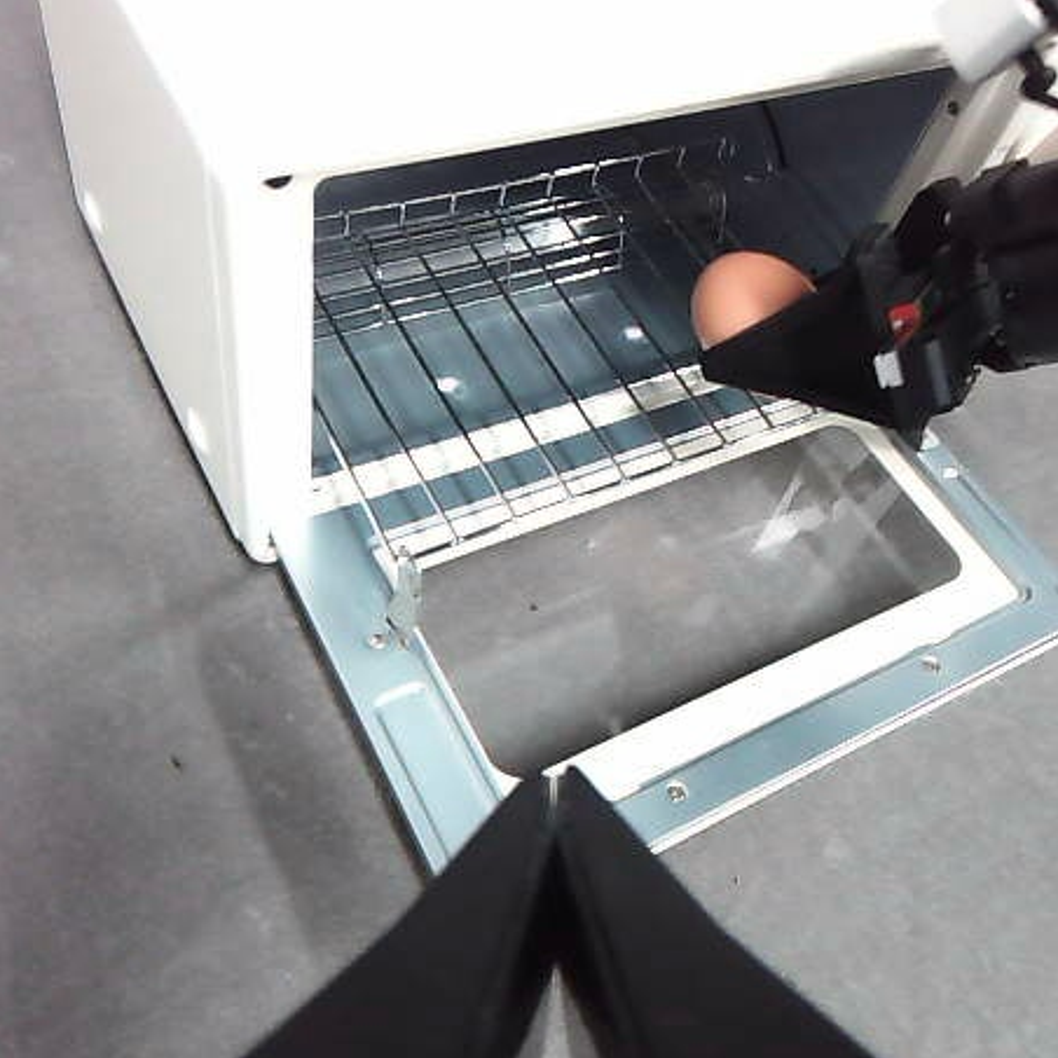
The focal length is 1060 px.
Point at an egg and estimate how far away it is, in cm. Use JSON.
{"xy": [743, 286], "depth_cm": 42.0}
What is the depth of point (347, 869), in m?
0.36
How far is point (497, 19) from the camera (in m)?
0.30
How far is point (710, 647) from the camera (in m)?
0.44
